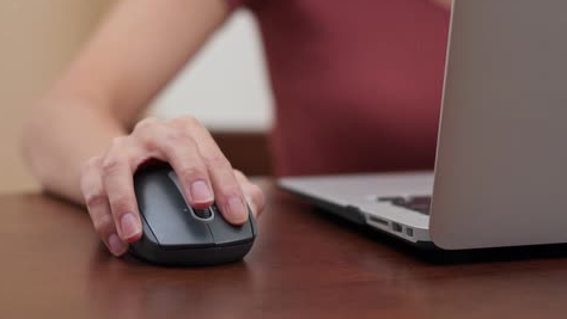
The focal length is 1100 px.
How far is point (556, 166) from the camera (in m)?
0.651
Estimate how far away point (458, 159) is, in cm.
63.3
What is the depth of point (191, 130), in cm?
72.4
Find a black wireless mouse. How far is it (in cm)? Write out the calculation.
Location: (183, 225)
Opposite edges: (135, 195), (242, 258)
Size in the image = sqrt((242 - 135)**2 + (258 - 195)**2) = 124 px
True size ~ 7.6 cm
Distance = focal length * true size / size in the image = 1100 * 7.6 / 124 = 67.4 cm
